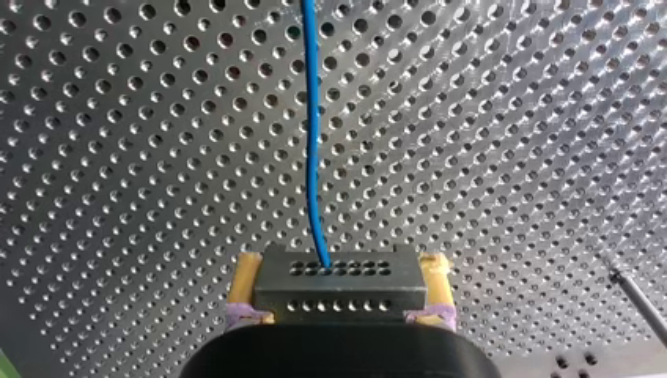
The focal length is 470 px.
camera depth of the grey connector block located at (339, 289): 112 millimeters
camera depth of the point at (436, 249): 387 millimeters
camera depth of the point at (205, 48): 283 millimeters
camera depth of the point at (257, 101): 304 millimeters
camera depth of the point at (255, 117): 312 millimeters
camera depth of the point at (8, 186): 329 millimeters
